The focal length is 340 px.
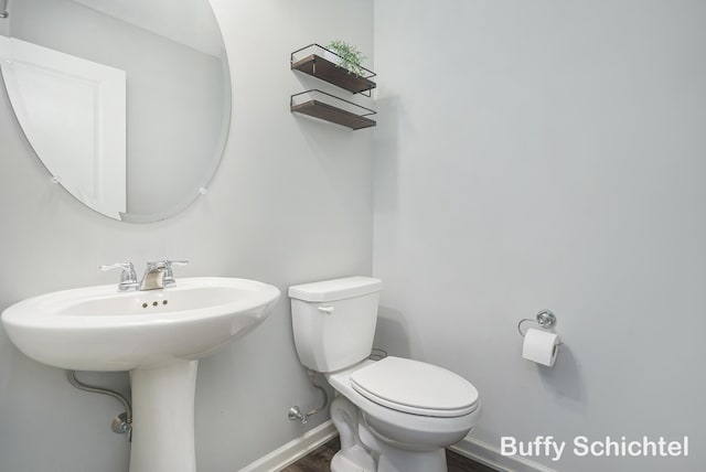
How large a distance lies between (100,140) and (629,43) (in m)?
1.79

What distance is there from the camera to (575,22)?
1.33 metres

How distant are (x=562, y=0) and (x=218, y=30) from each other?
1328 mm

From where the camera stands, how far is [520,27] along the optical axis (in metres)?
1.46

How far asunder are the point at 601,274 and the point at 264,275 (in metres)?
1.30

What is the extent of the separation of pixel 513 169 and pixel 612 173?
35cm

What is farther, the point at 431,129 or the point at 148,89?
the point at 431,129

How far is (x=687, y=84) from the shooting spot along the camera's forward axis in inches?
44.6

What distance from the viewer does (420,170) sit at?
1766 millimetres

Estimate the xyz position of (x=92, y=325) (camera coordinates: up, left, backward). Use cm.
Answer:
(-17, 51, -67)

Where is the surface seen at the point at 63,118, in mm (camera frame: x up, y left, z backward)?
(327, 807, -958)

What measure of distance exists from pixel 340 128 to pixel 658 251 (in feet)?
4.55

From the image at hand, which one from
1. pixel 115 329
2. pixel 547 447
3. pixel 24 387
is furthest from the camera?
pixel 547 447

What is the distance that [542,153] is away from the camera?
1402 millimetres

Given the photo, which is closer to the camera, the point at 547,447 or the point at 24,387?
the point at 24,387

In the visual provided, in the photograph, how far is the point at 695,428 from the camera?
3.70 ft

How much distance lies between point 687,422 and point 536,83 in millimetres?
1325

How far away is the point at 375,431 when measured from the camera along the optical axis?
49.2 inches

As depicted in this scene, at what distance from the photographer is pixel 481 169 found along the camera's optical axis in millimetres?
1566

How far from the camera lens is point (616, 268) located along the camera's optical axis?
1.25 m

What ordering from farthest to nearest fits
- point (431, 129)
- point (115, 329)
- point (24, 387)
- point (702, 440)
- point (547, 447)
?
point (431, 129), point (547, 447), point (702, 440), point (24, 387), point (115, 329)

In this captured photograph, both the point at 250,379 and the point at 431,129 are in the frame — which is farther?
the point at 431,129

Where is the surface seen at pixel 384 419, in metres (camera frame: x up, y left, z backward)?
(-0.61, -0.10, -1.14)
